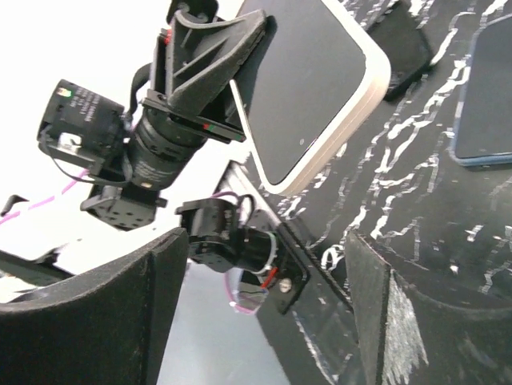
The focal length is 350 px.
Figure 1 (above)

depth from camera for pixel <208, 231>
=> around 43.7 cm
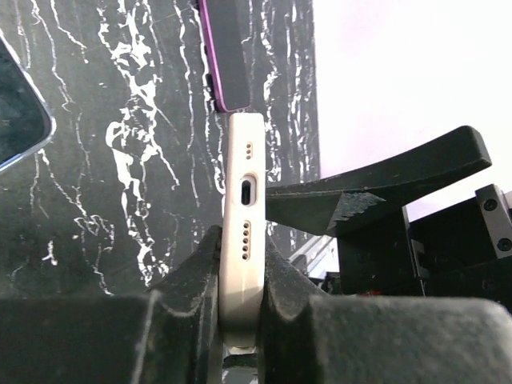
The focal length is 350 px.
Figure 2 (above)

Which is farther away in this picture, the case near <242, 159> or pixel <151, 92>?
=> pixel <151, 92>
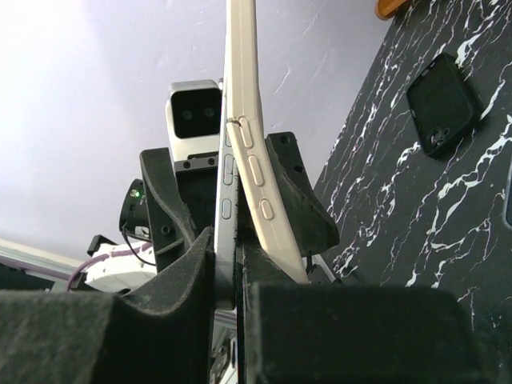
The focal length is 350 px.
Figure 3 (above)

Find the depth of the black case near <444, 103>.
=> around 44.2 cm
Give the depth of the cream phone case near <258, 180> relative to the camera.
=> around 11.7 cm
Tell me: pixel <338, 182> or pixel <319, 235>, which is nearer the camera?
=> pixel <319, 235>
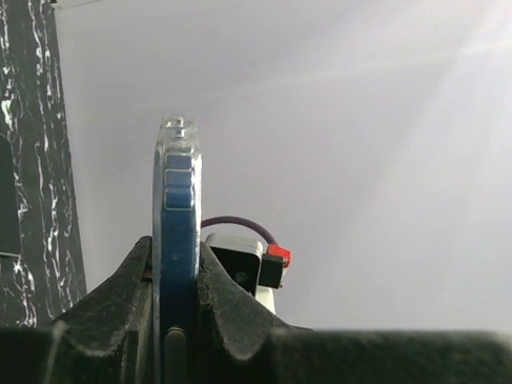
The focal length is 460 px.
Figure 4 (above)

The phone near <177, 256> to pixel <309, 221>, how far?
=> around 72.3 cm
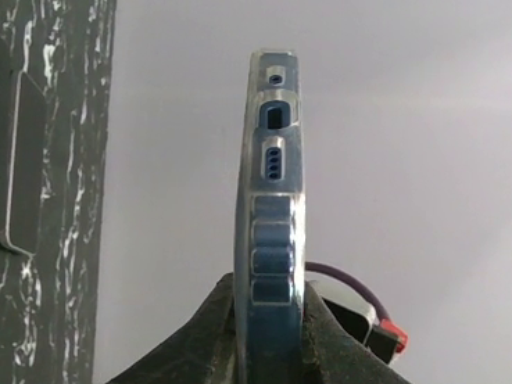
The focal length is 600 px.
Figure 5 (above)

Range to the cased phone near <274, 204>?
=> around 10.7 cm
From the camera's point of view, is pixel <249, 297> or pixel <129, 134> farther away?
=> pixel <129, 134>
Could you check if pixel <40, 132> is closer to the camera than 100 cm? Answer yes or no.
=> yes
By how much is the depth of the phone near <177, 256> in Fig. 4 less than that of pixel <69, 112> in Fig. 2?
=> 12.2 cm
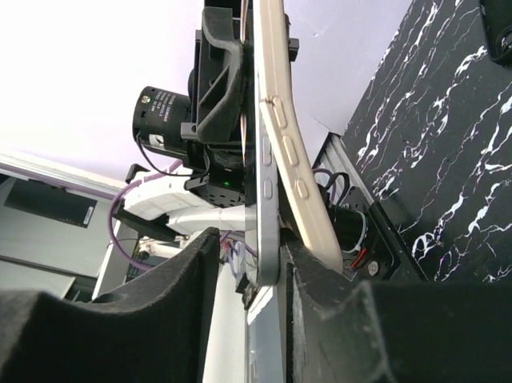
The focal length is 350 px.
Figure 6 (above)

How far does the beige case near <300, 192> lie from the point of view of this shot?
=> around 11.9 cm
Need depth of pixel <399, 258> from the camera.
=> around 41.9 cm
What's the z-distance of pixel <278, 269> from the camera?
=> around 12.7 cm
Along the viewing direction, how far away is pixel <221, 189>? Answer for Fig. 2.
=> around 39.3 cm
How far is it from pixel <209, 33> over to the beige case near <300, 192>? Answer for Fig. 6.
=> around 15.3 cm
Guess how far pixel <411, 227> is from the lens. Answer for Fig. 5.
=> around 82.4 cm
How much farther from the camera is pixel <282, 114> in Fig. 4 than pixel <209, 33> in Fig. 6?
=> 62.0 cm
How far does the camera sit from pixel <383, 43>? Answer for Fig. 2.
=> around 68.3 cm
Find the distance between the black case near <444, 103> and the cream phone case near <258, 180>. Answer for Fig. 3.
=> around 41.5 cm
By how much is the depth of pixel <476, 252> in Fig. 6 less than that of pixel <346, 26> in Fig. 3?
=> 40.0 cm
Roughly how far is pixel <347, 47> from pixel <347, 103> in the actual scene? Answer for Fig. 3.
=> around 11.3 cm
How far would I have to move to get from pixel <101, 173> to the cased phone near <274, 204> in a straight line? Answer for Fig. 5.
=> around 70.8 cm
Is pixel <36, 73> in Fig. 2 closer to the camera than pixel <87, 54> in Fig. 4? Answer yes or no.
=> yes
